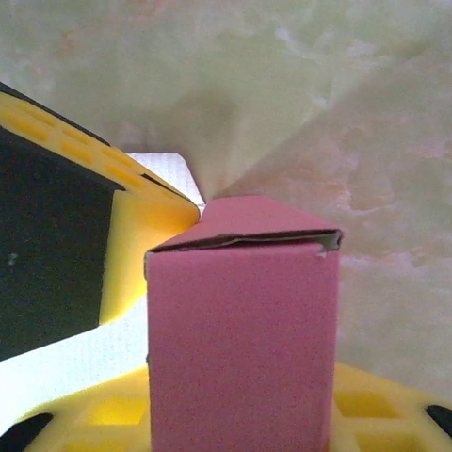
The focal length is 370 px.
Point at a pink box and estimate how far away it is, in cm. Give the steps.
Location: (243, 287)
Endpoints: (149, 323), (336, 323)
Apparent size = 336 − 149 = 187 px
Real size ≈ 2.8 cm
Distance from the camera = focal length × real size / apparent size = 370 × 2.8 / 187 = 5.5 cm
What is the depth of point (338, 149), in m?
0.170
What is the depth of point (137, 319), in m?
0.195
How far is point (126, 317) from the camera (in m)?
0.196
